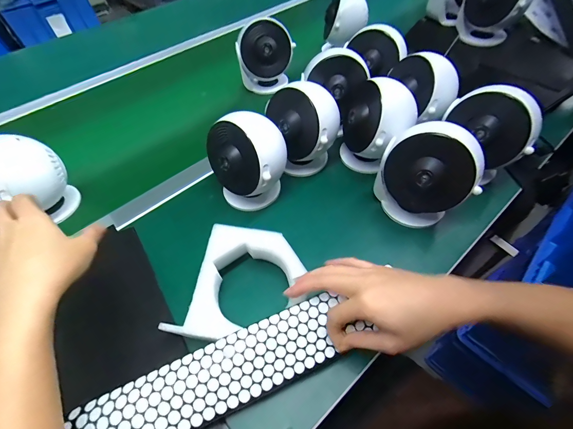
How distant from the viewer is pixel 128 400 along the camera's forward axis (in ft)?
0.809

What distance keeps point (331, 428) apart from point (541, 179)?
496 millimetres

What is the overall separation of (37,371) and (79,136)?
0.414 metres

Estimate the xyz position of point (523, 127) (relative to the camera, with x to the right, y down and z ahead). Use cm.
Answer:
(28.4, -10.5, 35.0)

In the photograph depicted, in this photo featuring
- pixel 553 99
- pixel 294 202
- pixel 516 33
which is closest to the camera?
pixel 294 202

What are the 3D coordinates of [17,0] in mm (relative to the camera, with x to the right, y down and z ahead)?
(-1293, -1031, 1399)

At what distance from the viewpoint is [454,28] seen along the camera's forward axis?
2.006ft

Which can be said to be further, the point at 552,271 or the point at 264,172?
the point at 552,271

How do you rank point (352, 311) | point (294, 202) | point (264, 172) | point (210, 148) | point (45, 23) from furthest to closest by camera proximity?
point (45, 23)
point (294, 202)
point (210, 148)
point (264, 172)
point (352, 311)

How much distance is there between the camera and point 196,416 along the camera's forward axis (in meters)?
0.246

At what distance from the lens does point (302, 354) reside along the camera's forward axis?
27.2 centimetres

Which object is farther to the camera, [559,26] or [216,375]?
[559,26]

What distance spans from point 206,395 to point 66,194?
39.8 cm

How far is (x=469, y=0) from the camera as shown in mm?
571

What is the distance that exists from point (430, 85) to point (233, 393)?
0.440m

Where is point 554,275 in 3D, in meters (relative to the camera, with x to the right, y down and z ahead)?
(0.500, 0.113, 0.543)

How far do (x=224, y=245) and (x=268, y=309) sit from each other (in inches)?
3.72

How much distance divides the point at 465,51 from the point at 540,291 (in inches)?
22.65

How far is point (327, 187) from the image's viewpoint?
17.62 inches

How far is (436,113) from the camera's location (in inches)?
16.12

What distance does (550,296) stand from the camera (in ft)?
0.903

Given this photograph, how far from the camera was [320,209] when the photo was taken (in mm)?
451

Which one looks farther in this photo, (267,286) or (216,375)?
(267,286)
